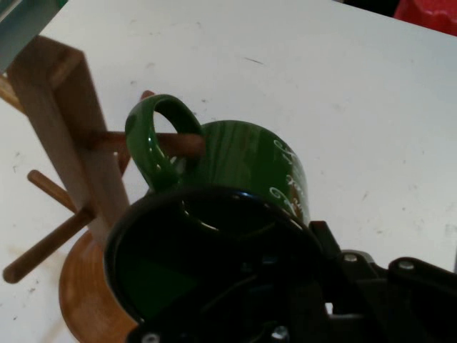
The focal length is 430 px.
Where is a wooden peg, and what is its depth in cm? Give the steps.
Position in the image: (40, 251)
Opposite edges: (5, 280), (90, 212)
Span in the image = sqrt((90 - 5)^2 + (280 - 212)^2) = 109 px
True span: about 6.0 cm
Depth = focal length * true span / span in the image = 430 * 6.0 / 109 = 23.7 cm
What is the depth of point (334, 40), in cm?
62.1
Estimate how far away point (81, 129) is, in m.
0.188
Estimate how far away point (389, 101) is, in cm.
56.9
